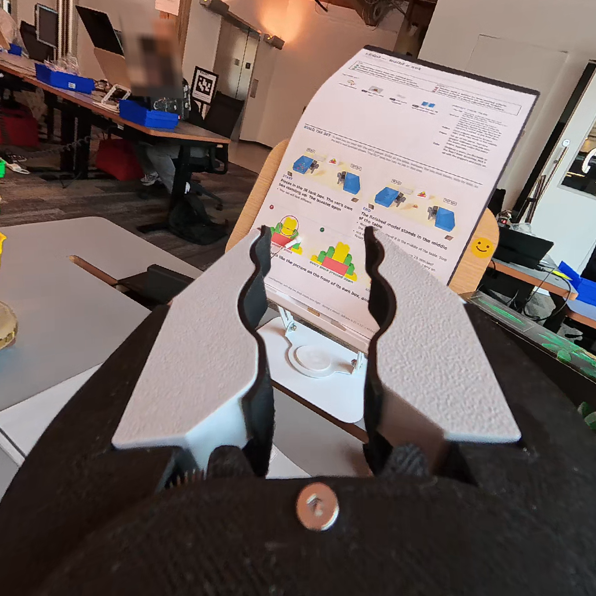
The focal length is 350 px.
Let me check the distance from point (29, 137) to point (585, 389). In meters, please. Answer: 4.365 m.
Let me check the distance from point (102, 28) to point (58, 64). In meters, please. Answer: 0.712 m.
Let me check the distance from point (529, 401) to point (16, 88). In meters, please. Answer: 3.761 m.
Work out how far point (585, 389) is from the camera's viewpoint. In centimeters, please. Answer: 26.1 cm.
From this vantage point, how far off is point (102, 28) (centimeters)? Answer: 198.6 cm.
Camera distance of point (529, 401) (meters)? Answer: 0.068 m.
